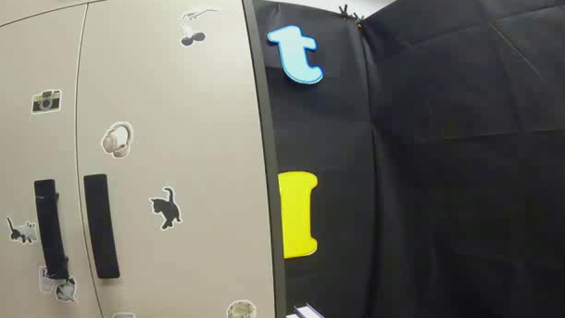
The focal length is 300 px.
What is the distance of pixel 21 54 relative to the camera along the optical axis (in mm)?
289

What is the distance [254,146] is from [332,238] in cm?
79.2

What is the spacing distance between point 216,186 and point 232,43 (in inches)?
9.08

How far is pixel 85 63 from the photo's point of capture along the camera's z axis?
0.32m

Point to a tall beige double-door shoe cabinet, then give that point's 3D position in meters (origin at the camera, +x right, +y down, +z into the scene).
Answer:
(175, 244), at (-0.132, 0.120, 0.338)

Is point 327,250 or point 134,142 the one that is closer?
point 134,142

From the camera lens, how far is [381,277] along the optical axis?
0.87 metres

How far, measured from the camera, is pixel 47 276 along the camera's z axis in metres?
0.27

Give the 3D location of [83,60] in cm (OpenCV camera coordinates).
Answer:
(-26.0, -16.6, 32.2)

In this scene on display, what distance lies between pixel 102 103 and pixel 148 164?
0.373ft

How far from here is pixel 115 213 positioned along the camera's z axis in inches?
12.46

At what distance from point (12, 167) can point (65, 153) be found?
0.09 m

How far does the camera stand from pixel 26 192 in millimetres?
278

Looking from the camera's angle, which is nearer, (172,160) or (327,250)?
(172,160)

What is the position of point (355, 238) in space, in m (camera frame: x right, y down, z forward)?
(0.266, 0.307, 0.994)

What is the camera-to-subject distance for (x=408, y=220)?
2.757 feet

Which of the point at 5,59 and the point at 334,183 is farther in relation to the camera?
the point at 334,183

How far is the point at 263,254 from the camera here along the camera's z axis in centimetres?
37.3
